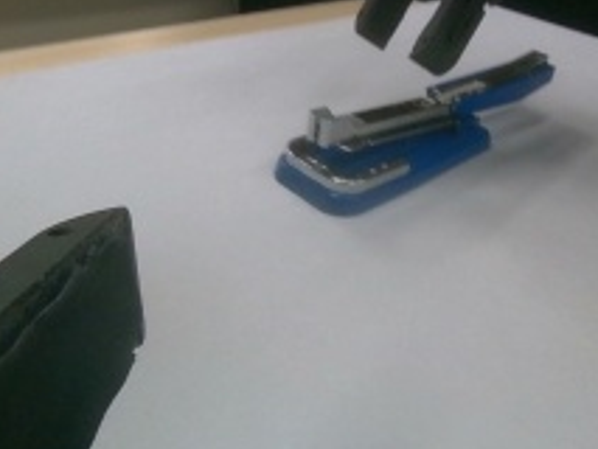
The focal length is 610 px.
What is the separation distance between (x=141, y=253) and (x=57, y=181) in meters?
0.07

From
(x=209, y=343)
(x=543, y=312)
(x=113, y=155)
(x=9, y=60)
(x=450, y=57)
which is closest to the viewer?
(x=209, y=343)

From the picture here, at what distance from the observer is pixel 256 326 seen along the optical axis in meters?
0.23

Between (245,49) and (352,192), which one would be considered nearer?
(352,192)

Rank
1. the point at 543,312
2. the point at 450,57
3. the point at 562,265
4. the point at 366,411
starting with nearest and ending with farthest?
the point at 366,411, the point at 543,312, the point at 562,265, the point at 450,57

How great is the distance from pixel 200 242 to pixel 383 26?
0.16m

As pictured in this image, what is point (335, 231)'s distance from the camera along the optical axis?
28.3 cm

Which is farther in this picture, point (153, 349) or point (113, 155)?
point (113, 155)

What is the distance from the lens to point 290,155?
30.7 cm

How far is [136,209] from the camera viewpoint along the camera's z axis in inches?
11.34

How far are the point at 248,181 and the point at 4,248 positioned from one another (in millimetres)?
112

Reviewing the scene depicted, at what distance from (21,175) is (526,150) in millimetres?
282

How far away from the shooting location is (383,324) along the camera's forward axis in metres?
0.23

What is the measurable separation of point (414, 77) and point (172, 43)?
20.9 cm

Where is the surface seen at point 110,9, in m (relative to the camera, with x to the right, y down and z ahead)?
(-0.484, -0.560, 1.610)

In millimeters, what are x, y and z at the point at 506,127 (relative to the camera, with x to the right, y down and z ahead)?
(139, -65, 392)

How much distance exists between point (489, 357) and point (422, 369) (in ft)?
0.09

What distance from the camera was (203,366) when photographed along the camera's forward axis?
0.699ft

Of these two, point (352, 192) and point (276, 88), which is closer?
point (352, 192)

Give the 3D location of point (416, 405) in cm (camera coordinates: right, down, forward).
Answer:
(4.0, 6.0, 20.2)

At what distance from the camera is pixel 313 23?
55.1 cm

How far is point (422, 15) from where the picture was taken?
0.61 meters

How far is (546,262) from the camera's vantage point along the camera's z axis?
271 mm
